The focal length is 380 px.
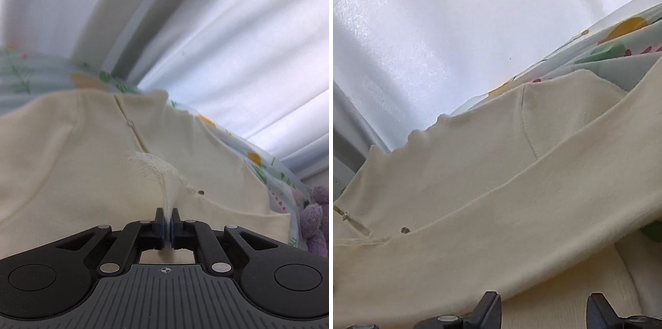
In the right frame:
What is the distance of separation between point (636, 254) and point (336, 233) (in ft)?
1.122

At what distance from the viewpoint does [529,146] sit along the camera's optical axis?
30.6 cm

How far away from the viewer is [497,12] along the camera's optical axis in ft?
1.449

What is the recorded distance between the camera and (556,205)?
202 mm

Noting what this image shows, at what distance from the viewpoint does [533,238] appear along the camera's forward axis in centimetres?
19.8

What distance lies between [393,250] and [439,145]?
0.165 metres

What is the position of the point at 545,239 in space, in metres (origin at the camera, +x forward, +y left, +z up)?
(0.192, -0.024, -0.038)

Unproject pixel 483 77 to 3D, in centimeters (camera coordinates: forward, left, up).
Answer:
(49.4, 2.0, 11.3)

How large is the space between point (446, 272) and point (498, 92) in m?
0.310

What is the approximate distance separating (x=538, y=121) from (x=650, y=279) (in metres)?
0.179

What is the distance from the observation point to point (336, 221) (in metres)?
0.423

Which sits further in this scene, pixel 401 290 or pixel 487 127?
pixel 487 127

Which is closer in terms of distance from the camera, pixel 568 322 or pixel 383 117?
pixel 568 322

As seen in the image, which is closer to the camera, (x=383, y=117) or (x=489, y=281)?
(x=489, y=281)

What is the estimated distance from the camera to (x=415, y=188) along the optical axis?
371 mm

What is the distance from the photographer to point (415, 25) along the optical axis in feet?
1.441

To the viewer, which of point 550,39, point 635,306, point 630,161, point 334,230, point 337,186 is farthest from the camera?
point 337,186

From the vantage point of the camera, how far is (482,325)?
0.094 metres

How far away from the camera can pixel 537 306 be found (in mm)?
191

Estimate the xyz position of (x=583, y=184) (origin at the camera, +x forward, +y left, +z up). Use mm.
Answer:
(196, -44, -10)

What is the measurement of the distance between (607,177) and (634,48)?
0.587 ft

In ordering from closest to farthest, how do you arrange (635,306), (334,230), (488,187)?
(635,306)
(488,187)
(334,230)

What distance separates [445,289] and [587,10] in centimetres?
37.9
